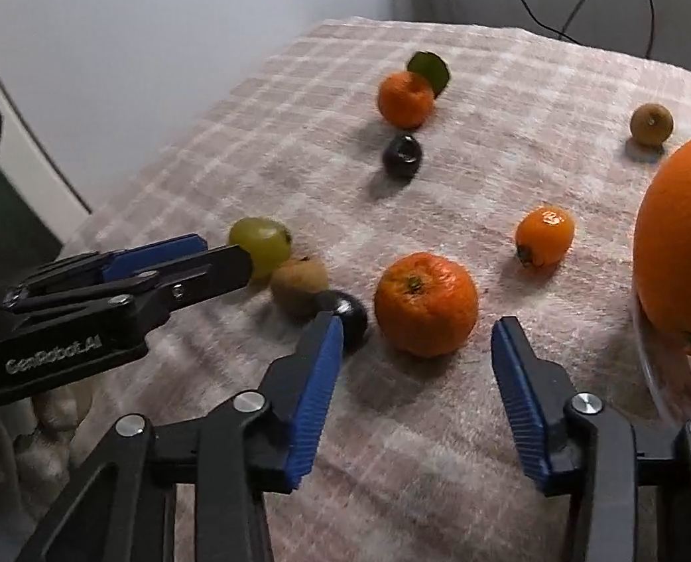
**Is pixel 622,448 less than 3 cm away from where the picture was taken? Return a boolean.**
False

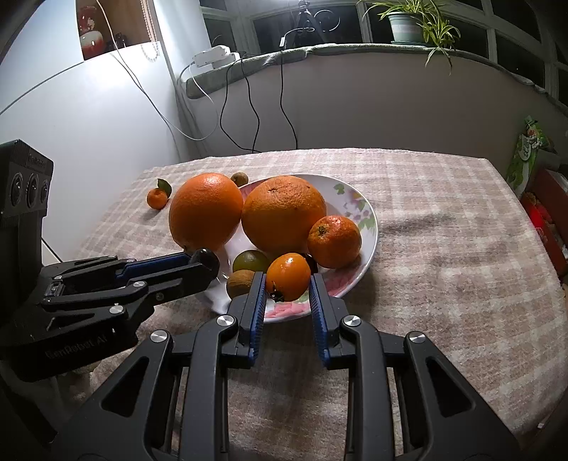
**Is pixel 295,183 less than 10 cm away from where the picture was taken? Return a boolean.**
False

